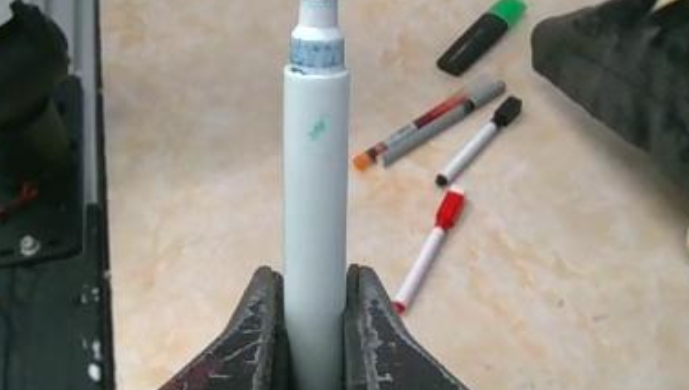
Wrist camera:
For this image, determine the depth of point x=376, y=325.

11.1 cm, roughly.

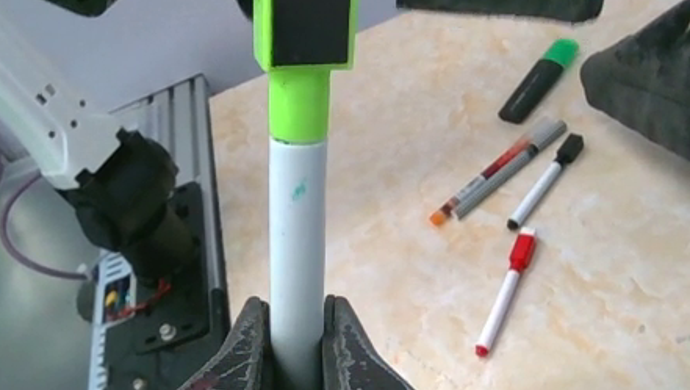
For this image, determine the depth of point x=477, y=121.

64.4 cm, roughly.

